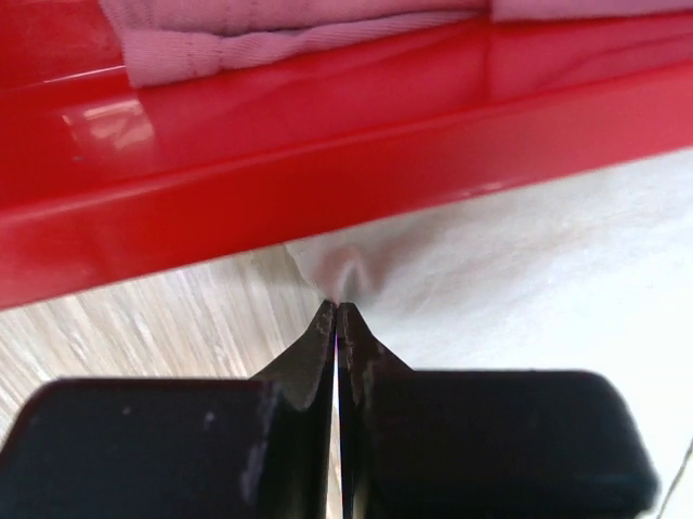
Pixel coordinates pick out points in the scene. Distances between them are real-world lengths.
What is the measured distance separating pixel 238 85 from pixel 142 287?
0.085 m

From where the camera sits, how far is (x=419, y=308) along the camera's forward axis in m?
0.169

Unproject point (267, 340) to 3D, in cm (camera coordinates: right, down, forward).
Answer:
(-3.1, 3.0, 16.4)

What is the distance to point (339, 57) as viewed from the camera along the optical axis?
93mm

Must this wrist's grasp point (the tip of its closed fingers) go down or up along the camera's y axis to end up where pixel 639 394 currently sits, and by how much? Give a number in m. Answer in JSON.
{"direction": "down", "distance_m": 0.055}

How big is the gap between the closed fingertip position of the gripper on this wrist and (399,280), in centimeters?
2.7

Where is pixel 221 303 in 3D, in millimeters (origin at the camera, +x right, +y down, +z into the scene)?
(-45, 15, 152)

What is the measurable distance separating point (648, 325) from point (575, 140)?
7.52 inches

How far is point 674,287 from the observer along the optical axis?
19.4cm

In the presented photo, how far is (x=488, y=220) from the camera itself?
156 mm

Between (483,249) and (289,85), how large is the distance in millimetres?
104

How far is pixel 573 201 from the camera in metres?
0.160

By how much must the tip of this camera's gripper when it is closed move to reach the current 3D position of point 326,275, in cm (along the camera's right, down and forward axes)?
(-0.4, -1.3, 0.3)

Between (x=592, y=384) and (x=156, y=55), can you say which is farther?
(x=156, y=55)

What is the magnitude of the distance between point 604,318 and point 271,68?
0.184 meters

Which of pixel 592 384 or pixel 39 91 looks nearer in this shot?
pixel 592 384

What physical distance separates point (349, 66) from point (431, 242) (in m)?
0.080

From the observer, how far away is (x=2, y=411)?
0.513 feet

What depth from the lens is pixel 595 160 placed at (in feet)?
0.202

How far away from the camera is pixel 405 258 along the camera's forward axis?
156 millimetres

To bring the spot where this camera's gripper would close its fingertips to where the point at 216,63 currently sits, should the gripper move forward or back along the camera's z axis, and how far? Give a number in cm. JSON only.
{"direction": "back", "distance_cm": 5.9}

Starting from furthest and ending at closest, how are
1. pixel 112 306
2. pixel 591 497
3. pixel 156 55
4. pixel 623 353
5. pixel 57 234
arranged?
pixel 623 353, pixel 112 306, pixel 156 55, pixel 57 234, pixel 591 497

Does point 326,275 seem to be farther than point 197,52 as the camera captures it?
Yes

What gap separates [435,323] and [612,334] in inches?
3.76

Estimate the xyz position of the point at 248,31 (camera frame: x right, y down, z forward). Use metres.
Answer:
(-0.022, -0.051, 0.094)

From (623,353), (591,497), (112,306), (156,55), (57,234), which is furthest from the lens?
(623,353)

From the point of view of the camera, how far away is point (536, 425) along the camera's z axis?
32 mm
